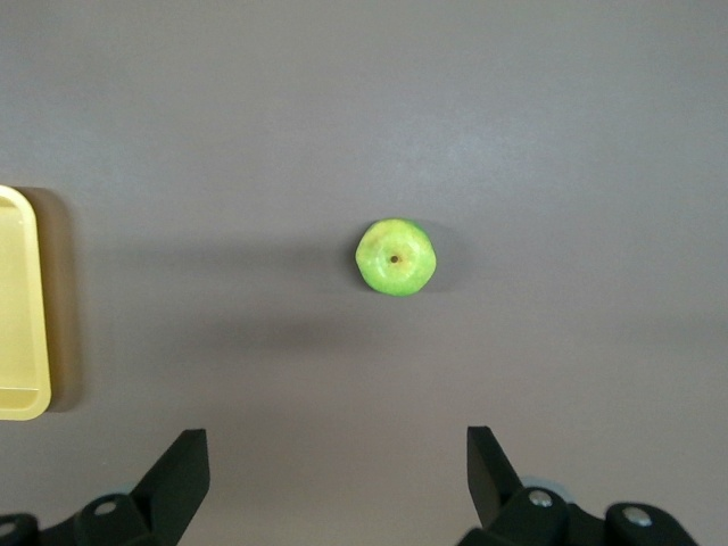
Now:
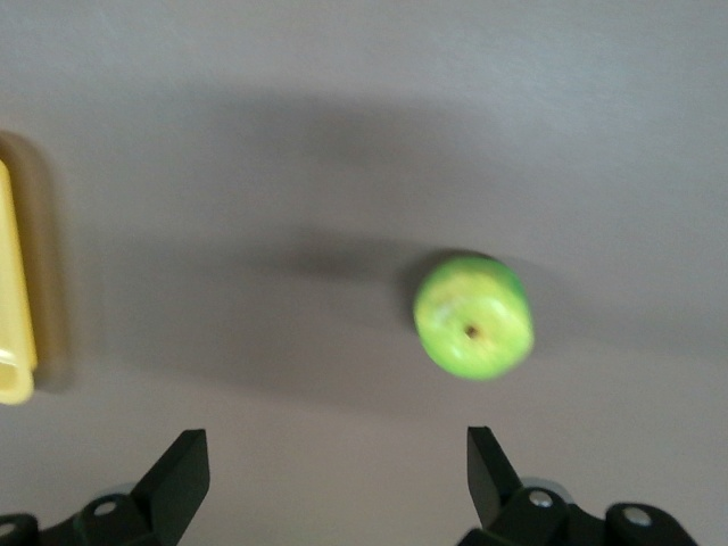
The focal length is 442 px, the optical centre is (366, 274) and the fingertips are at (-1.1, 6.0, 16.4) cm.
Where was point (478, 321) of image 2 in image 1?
[397, 249]
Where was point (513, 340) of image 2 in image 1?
[422, 258]
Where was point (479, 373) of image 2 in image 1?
[405, 288]
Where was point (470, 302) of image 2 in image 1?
[390, 237]
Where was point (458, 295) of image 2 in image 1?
[382, 235]
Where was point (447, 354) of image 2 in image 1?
[381, 277]
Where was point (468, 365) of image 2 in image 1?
[396, 282]
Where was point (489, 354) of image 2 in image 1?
[408, 271]
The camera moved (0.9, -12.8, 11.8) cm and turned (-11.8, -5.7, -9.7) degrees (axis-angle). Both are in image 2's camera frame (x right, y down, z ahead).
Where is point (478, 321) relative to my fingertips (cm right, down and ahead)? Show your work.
Same point in image 1: (397, 249)
Lens distortion: small
Without the rotation = (397, 249) rotated by (11.8, 5.7, 9.7) degrees = (455, 164)
Shift in y = 164 − 321 = -157 px
Pixels from centre = 164 − 274 = -110 px
Depth = (focal length × move down − pixels from centre × move ahead) ÷ shift = (442 × (-12.8) − (-110) × 11.8) ÷ (-157) = (-5657.6 − (-1298)) ÷ (-157) = -4359.6 ÷ (-157) = 27.8 cm
Right of the camera = (x − centre x) × depth ÷ focal length = (478 − 366) × 27.8 ÷ 442 = 7.0 cm
Down from the camera = (y − centre y) × depth ÷ focal length = (321 − 274) × 27.8 ÷ 442 = 3.0 cm
From the fingertips = (right, down, depth) − fingertips = (7.0, 3.0, 27.8) − (-1.1, 6.0, 16.4) = (8.1, -3.0, 11.4) cm
Would the fingertips close on that exact spot? no
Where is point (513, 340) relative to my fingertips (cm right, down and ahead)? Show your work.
Same point in image 1: (422, 258)
Lens distortion: small
Without the rotation = (422, 258) rotated by (11.8, 5.7, 9.7) degrees = (479, 178)
Shift in y = 178 − 340 = -162 px
Pixels from centre = 178 − 274 = -96 px
Depth = (focal length × move down − pixels from centre × move ahead) ÷ shift = (442 × (-12.8) − (-96) × 11.8) ÷ (-162) = (-5657.6 − (-1132.8)) ÷ (-162) = -4524.8 ÷ (-162) = 27.9 cm
Right of the camera = (x − centre x) × depth ÷ focal length = (513 − 366) × 27.9 ÷ 442 = 9.3 cm
Down from the camera = (y − centre y) × depth ÷ focal length = (340 − 274) × 27.9 ÷ 442 = 4.2 cm
From the fingertips = (right, down, depth) − fingertips = (9.3, 4.2, 27.9) − (-1.1, 6.0, 16.4) = (10.4, -1.8, 11.5) cm
Would the fingertips close on that exact spot? no
